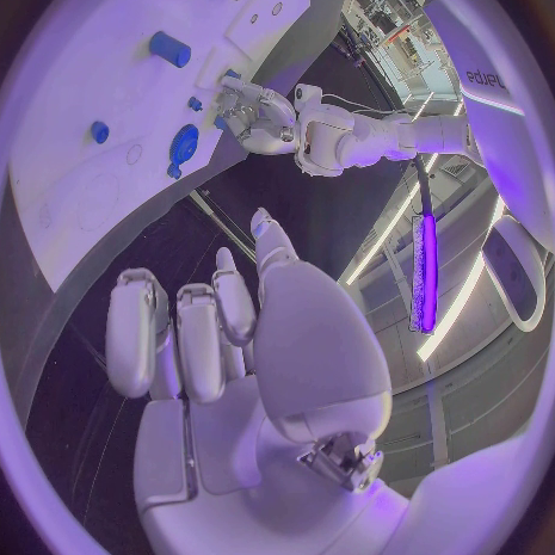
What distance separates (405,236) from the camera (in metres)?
2.394

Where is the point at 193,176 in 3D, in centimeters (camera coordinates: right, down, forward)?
(-21.6, -21.2, 35.4)

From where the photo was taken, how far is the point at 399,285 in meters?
2.114

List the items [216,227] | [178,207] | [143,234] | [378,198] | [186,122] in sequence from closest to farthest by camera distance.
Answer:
[186,122], [143,234], [178,207], [216,227], [378,198]

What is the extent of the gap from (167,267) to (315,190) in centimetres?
105.3

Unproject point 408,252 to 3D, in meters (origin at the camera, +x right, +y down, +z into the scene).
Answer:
(2.345, -0.357, 2.317)

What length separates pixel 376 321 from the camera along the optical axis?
2554 mm

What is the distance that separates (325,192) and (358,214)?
1.190ft

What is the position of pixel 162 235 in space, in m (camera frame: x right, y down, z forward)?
(-0.543, -0.160, 0.640)

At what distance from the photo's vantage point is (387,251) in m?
2.426

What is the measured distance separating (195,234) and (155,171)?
0.662 meters

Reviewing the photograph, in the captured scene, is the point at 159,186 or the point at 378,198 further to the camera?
the point at 378,198

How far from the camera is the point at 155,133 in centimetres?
14.1

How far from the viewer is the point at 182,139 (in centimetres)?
18.9

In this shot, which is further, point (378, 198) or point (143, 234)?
point (378, 198)

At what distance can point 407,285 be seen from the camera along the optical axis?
2003 millimetres

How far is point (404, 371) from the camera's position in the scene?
197.9cm

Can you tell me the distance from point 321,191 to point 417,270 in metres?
0.836

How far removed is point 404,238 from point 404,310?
1053 mm

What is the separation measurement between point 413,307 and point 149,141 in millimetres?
793

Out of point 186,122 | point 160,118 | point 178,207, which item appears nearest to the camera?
point 160,118

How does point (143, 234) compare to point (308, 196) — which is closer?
point (143, 234)

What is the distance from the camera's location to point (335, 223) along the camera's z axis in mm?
1269
